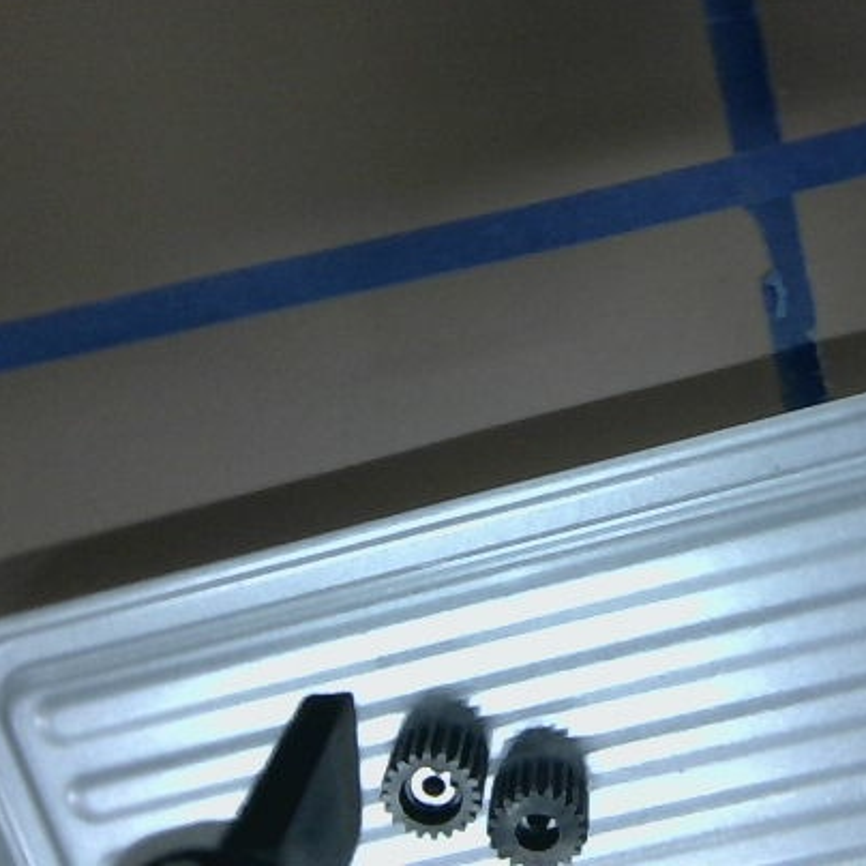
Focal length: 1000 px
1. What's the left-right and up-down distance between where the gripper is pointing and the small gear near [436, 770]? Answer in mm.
left by 43 mm; down by 36 mm
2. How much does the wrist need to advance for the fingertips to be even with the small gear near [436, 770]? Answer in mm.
47 mm
